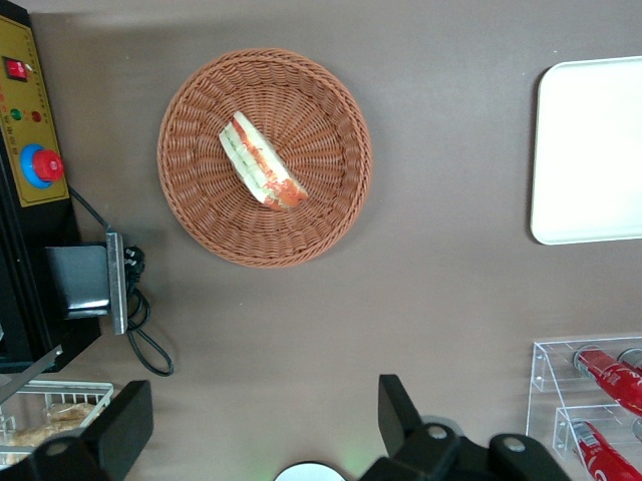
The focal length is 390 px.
If the wrist camera rolled 180 degrees about its lens axis, on which side of the red button at (35, 165) would the sandwich appear, left or right?
left
To touch the sandwich and then the red button at (35, 165), should the gripper travel to the right or left?
left
